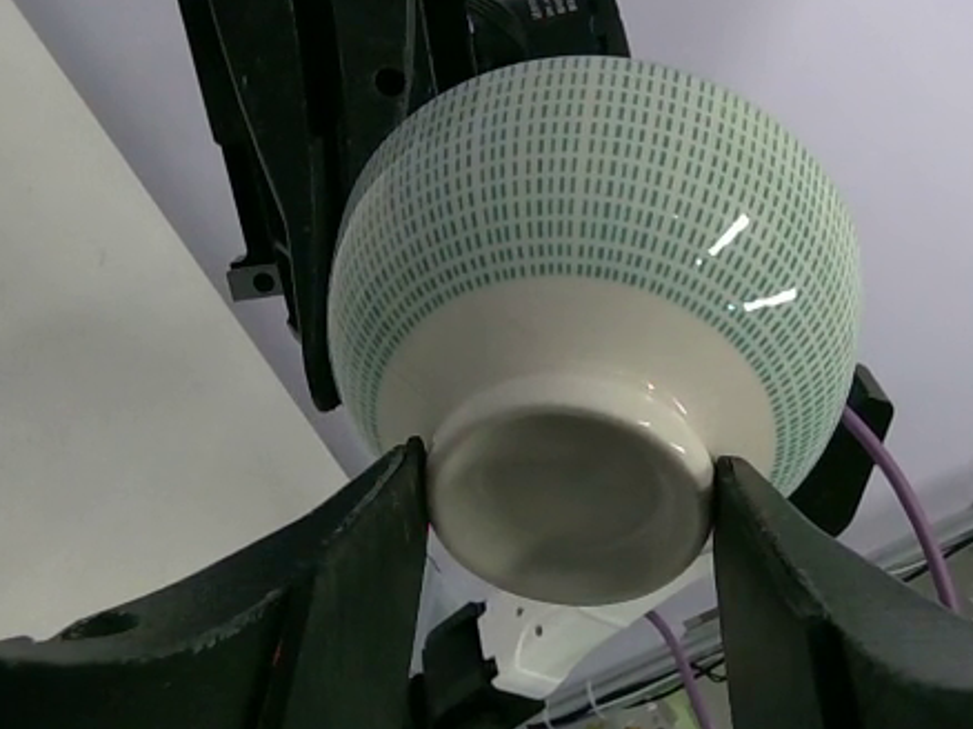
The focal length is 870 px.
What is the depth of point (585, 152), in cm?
14.3
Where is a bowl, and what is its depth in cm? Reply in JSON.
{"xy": [596, 267], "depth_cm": 14.0}
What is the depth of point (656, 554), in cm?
14.4
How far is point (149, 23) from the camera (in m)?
0.723
